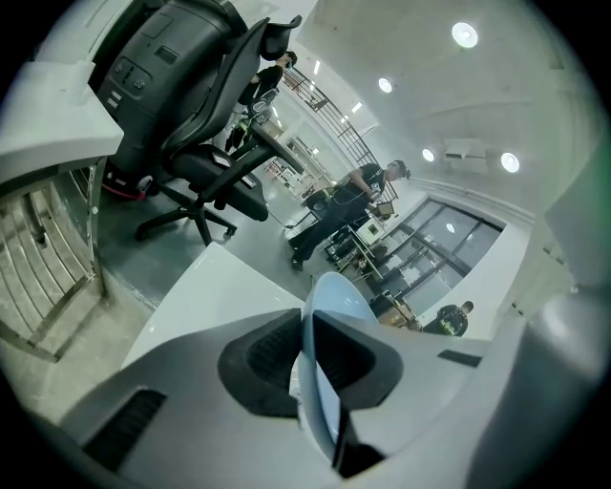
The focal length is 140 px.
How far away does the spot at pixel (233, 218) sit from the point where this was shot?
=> 132.3 centimeters
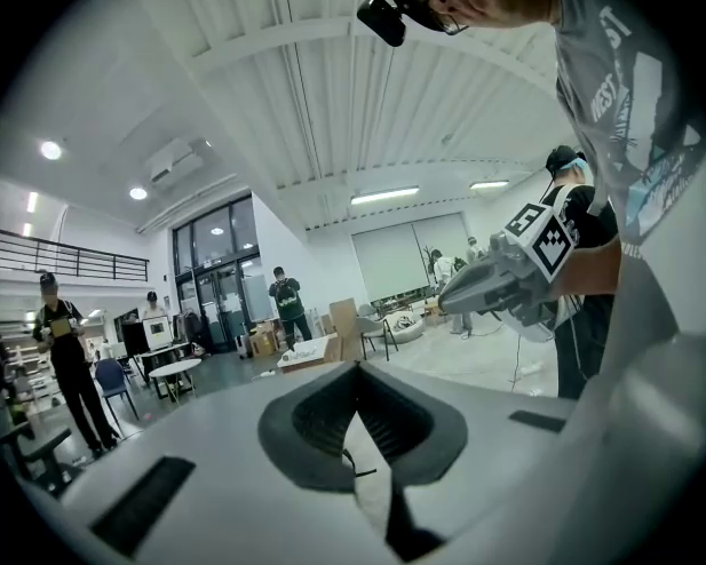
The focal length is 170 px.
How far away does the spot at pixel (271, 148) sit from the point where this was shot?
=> 149.3 centimeters
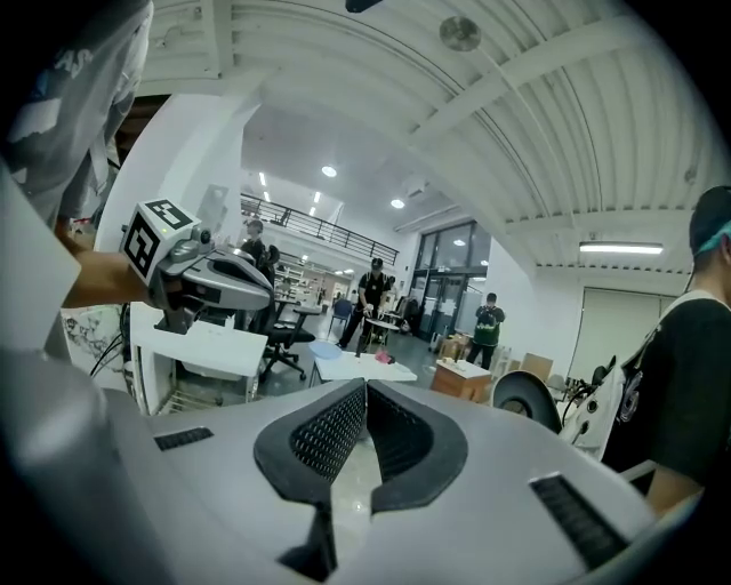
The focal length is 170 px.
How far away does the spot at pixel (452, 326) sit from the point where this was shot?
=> 517.2 centimeters
